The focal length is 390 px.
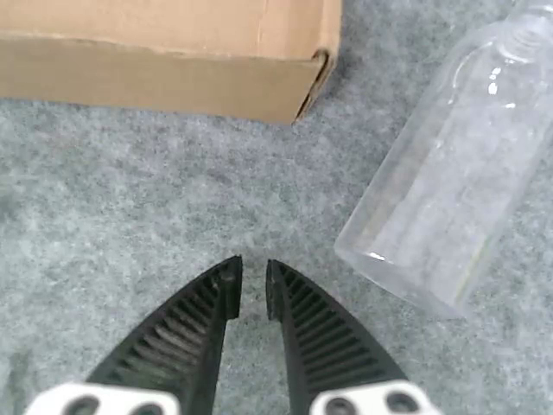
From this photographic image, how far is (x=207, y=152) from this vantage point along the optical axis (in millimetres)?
144

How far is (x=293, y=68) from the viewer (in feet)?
0.353

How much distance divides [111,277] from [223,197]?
0.156 feet

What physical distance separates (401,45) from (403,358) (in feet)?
0.386

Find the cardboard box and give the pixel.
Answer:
(174, 52)

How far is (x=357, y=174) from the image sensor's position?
5.80 inches

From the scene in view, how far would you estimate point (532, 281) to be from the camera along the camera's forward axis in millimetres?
150

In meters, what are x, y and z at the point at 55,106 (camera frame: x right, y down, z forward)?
(-0.082, -0.037, 0.141)

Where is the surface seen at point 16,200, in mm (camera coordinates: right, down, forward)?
(-94, -3, 137)

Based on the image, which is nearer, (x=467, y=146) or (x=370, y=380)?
(x=370, y=380)

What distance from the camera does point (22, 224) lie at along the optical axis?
136mm

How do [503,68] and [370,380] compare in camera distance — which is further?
[503,68]

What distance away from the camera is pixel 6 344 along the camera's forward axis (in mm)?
131

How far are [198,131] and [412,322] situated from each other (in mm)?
106

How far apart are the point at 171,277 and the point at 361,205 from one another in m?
0.074

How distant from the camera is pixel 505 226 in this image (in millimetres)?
150

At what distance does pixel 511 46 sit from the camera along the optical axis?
155mm
